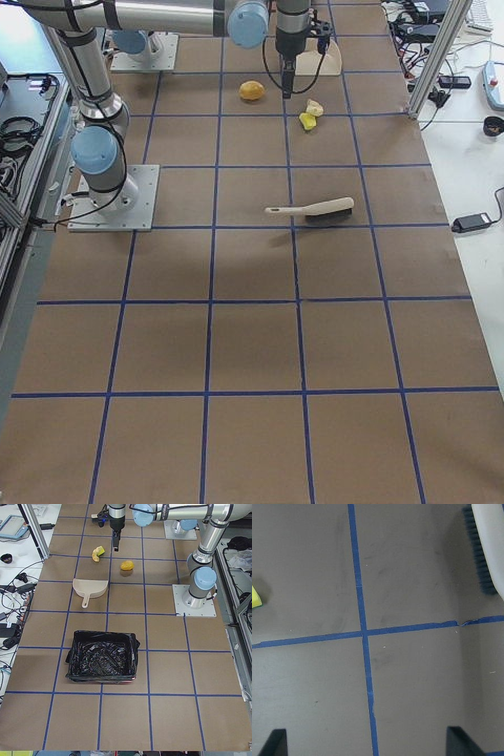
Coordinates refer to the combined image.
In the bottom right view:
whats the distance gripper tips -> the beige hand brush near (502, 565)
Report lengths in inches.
That's about 13.0 inches.
